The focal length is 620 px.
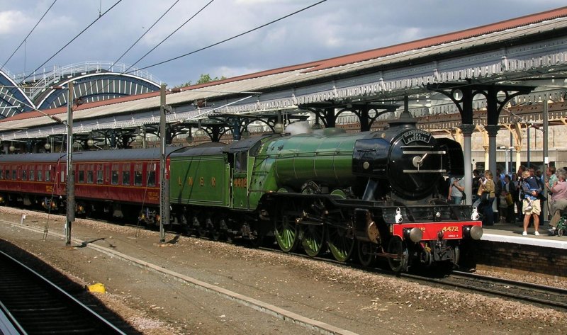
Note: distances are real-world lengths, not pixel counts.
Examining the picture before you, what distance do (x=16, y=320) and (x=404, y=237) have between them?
7266 millimetres

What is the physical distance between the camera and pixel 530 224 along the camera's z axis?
16484 millimetres

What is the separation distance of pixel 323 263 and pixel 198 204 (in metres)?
6.99

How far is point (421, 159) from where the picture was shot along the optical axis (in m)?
13.5

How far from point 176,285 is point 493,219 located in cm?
916

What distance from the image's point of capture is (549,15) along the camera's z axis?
18547 millimetres

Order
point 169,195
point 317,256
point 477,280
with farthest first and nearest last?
point 169,195, point 317,256, point 477,280

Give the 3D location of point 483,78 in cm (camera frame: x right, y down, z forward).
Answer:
(495, -221, 1534)

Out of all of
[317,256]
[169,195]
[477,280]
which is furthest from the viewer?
[169,195]

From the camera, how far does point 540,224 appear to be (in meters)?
16.5

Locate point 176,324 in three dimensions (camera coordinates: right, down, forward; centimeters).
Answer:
(-161, 237, 938)

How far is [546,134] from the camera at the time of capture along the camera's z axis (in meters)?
19.7

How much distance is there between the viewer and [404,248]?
1293cm

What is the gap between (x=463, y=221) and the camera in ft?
43.1

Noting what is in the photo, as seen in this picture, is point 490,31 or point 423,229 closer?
point 423,229

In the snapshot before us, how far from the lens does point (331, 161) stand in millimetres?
14734

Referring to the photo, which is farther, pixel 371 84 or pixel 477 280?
pixel 371 84

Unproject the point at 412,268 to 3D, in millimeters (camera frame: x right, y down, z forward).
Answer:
(3028, 2369, 14617)

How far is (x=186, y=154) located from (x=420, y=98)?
8296 mm

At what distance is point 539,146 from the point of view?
4612cm

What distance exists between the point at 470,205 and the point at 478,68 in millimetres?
3277

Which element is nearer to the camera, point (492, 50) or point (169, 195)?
point (492, 50)

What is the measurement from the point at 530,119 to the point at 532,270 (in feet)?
53.3
